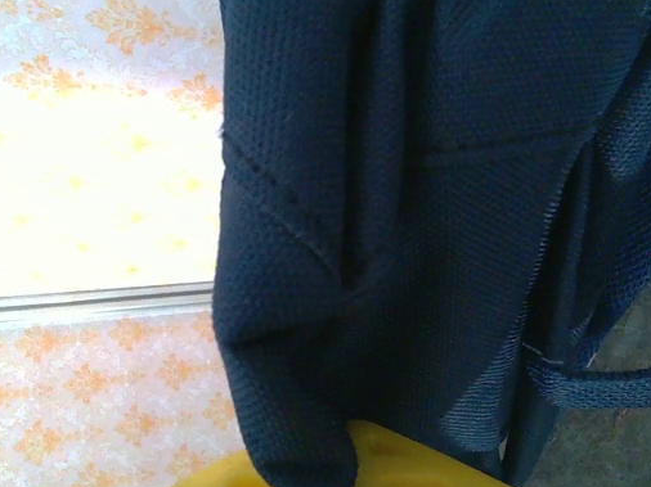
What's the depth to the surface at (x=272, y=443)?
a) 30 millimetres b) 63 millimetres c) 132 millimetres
b)
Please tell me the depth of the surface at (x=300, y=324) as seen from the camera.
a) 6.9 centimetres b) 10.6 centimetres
a)
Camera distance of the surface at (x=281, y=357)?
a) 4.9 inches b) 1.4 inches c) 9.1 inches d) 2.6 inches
d)
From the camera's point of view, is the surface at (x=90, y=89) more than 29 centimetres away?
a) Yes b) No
a)
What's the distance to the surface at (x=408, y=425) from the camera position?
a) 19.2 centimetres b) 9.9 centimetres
b)
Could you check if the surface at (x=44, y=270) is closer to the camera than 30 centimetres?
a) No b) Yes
a)
